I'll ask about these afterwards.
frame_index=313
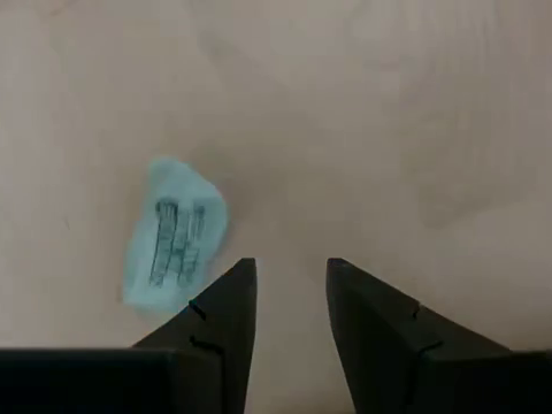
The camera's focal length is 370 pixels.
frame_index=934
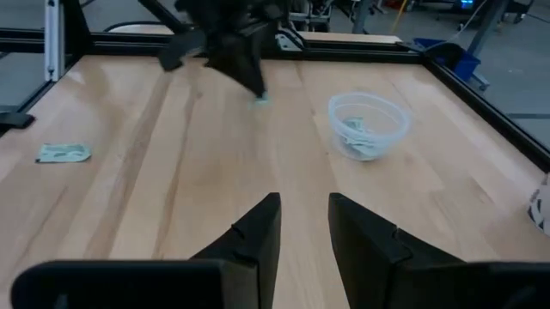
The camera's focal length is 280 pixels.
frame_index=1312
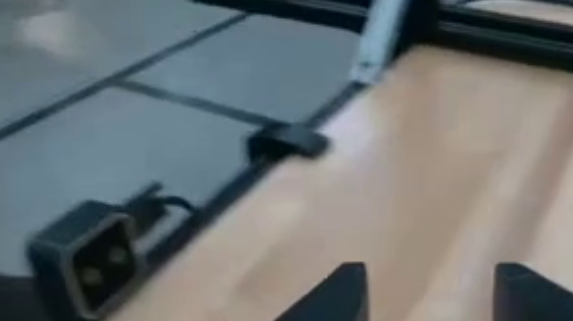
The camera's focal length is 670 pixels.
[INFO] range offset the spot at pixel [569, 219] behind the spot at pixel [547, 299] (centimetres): 30.9
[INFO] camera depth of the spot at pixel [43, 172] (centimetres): 199.1
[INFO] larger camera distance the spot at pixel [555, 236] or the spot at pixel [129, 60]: spot at pixel [129, 60]
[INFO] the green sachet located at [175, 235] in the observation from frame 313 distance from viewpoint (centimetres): 13.7
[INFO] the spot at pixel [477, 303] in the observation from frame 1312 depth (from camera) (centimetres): 33.8
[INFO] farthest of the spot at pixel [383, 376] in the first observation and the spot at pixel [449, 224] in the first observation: spot at pixel [449, 224] in the first observation
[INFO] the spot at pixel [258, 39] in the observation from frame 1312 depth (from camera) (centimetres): 282.2
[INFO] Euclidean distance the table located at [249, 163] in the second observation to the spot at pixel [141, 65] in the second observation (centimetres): 33.3
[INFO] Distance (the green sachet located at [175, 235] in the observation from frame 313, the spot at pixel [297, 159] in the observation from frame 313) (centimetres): 5.3
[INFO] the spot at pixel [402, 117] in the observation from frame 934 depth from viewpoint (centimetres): 36.7
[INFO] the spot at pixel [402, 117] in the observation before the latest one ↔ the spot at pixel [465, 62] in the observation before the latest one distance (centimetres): 227.6
